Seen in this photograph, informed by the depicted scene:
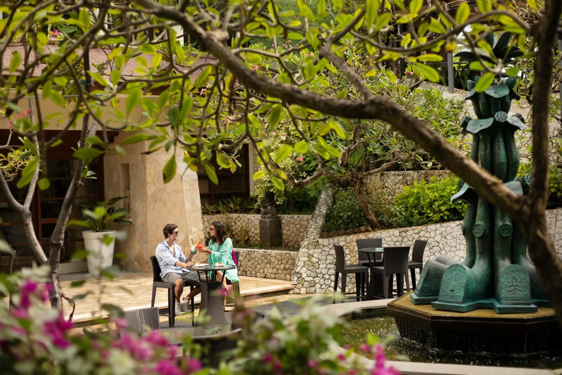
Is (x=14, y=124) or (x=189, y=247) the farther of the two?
(x=189, y=247)

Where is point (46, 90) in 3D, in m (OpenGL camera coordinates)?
(-0.91, 0.38, -2.46)

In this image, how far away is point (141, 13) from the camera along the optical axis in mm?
2504

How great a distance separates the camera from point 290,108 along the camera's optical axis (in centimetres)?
371

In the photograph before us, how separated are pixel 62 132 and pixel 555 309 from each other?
71.2 inches

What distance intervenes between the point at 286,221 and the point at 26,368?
1354cm

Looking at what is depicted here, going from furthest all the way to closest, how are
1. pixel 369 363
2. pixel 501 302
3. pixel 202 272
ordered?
pixel 202 272 → pixel 501 302 → pixel 369 363

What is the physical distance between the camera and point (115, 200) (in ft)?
41.7

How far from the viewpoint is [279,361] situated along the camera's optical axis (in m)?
1.63

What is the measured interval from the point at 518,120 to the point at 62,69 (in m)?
4.52

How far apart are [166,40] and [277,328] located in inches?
78.6

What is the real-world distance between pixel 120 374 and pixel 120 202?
1280 cm

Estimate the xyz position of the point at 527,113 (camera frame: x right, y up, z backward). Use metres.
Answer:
(5.25, 1.56, -13.52)

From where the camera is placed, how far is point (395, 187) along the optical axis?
13258 millimetres

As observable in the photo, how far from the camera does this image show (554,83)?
11.4 metres

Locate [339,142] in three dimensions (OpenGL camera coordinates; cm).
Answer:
(111, 85, -1210)

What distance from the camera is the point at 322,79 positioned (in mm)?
3520

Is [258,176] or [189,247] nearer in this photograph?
[258,176]

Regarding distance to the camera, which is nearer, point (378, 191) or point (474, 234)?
point (474, 234)

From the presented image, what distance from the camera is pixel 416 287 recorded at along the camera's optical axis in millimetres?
6355

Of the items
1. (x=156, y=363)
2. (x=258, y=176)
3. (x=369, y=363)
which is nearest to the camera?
(x=156, y=363)

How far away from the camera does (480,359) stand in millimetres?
5637

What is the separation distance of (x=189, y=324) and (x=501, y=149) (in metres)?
4.46
